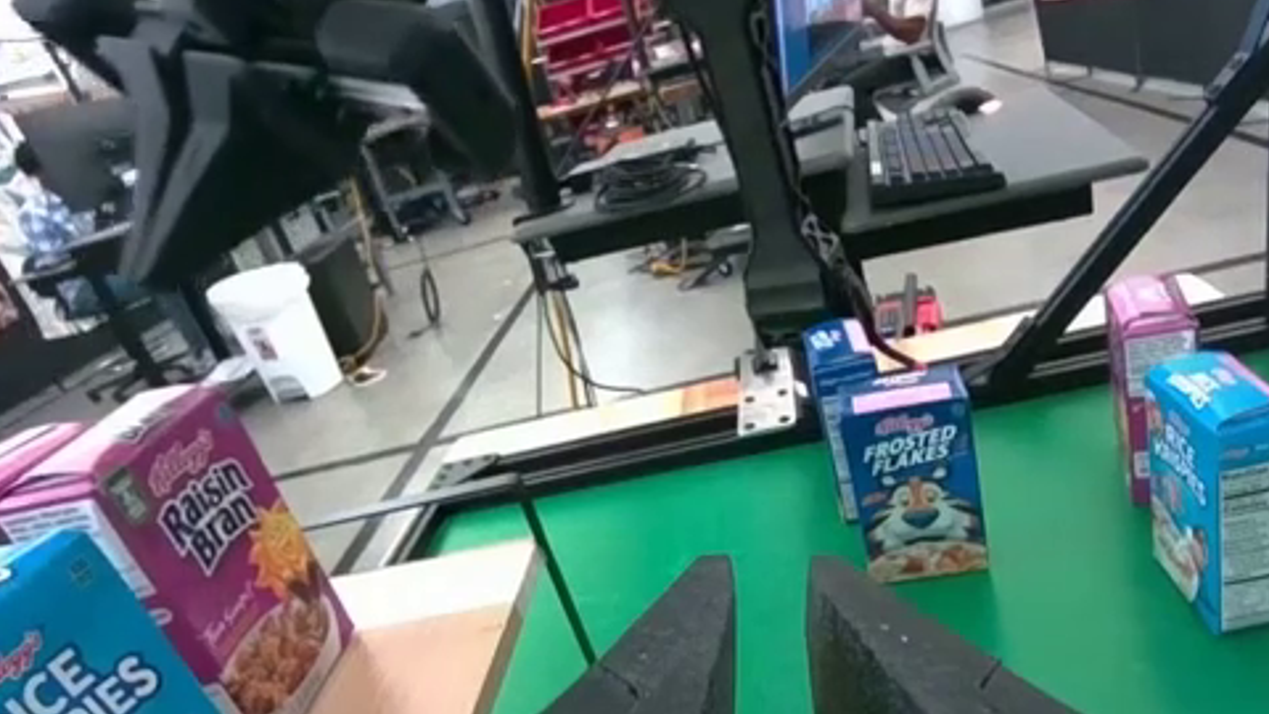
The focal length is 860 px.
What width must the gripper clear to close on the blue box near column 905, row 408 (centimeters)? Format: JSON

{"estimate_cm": 7}

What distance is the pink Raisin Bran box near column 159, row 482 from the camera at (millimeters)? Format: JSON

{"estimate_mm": 290}

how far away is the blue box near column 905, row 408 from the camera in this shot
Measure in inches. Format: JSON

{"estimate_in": 19}

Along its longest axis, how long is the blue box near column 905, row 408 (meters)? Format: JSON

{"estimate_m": 0.13}

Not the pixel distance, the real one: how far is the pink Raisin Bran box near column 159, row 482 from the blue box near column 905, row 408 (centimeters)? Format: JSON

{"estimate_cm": 36}

